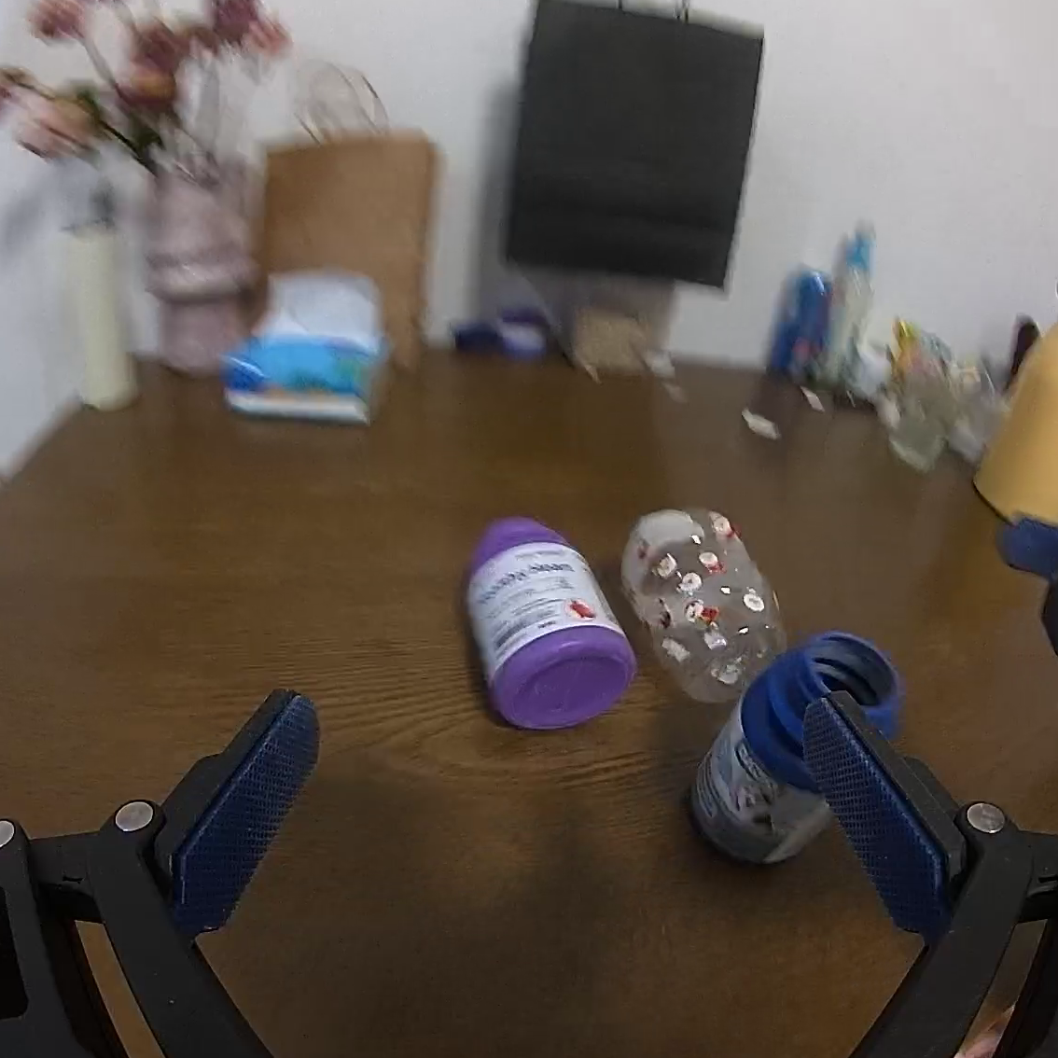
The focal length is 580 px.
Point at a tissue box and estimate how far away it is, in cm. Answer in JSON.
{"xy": [316, 356], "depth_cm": 45.7}
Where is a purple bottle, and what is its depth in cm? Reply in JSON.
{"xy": [554, 651], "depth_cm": 22.2}
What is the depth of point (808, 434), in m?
0.61
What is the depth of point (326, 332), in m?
0.48
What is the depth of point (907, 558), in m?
0.43
